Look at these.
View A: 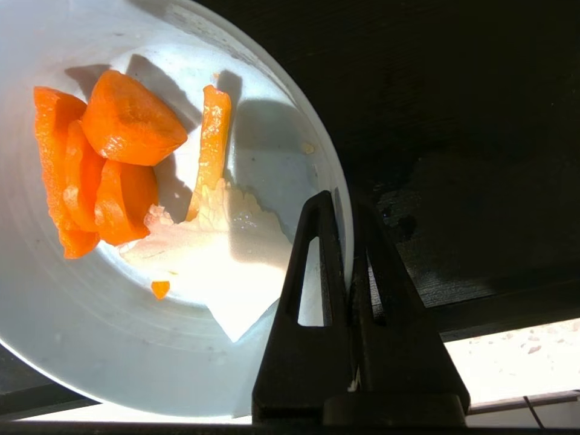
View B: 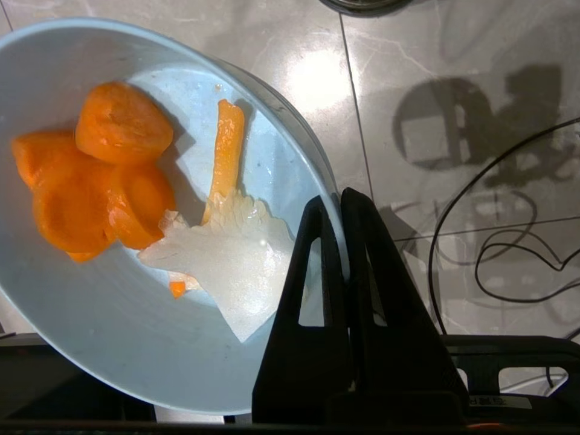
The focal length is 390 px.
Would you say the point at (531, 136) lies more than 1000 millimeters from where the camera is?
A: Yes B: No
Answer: B
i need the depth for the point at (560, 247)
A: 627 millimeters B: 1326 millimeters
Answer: A
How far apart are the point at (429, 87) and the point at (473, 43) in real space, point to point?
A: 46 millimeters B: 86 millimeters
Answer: B
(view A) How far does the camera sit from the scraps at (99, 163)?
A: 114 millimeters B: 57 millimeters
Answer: A
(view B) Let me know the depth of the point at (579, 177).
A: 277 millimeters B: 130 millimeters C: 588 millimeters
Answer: C
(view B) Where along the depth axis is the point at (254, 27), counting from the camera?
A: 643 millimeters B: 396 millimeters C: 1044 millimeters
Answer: A
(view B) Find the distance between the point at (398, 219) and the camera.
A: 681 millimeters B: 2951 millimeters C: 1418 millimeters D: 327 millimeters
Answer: A
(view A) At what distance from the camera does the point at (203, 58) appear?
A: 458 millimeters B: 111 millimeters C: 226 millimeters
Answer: B
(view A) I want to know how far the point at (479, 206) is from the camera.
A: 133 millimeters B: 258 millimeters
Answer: A
